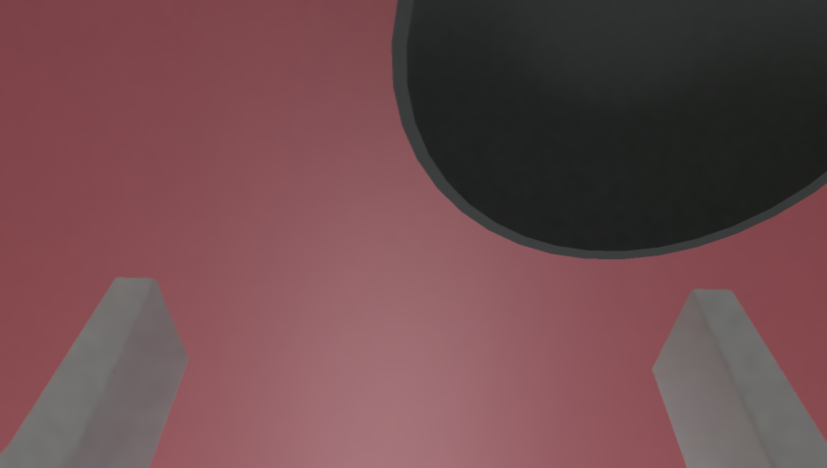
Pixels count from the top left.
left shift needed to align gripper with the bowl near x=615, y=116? no
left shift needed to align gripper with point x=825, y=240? no
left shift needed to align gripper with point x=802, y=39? no
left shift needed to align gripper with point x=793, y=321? no
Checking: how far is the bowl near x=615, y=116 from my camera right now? 15.3 cm
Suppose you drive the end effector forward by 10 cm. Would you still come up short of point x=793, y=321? no
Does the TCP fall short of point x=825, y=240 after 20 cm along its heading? no
